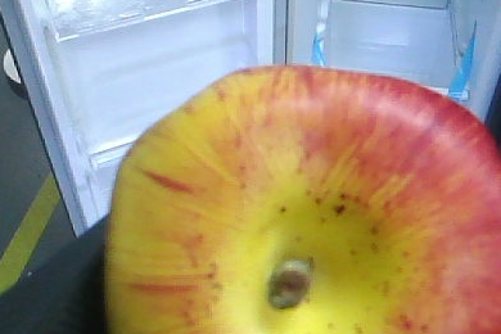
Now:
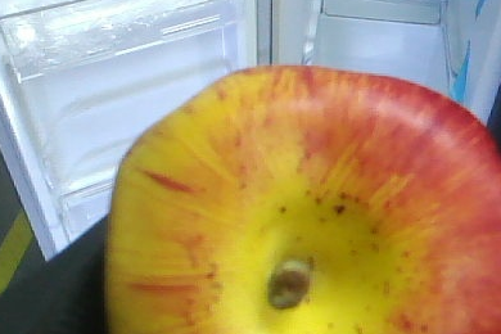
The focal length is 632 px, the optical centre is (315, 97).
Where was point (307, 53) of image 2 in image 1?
[319, 33]
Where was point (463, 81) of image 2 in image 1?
[469, 60]
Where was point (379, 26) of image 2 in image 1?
[388, 9]
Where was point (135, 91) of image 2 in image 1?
[160, 59]
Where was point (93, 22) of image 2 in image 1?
out of view
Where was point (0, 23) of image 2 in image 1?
out of view
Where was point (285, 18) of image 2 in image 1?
out of view
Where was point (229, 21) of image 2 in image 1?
out of view
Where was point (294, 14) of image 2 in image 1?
out of view
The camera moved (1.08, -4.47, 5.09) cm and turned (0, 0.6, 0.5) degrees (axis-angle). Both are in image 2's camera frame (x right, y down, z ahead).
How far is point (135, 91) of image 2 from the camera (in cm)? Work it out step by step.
Match in image 1: (160, 59)
Lens distortion: small
Corrected for the turn = (160, 59) rotated by (0, -0.6, -0.5) degrees = (153, 60)
Parallax in y = 60 - 91 = -31 px
Pixels from centre = 60 - 97 = -37 px
Depth = (focal length * move down - pixels from centre * move ahead) / parallax = (632 * (-4.47) - (-37) * 5.09) / (-31) = (-2825.04 - (-188.33)) / (-31) = -2636.71 / (-31) = 85.1 cm
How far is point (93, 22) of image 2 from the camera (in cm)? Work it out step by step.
Match in image 1: out of view, so can't triangulate
Depth by eye ~ 69.3 cm
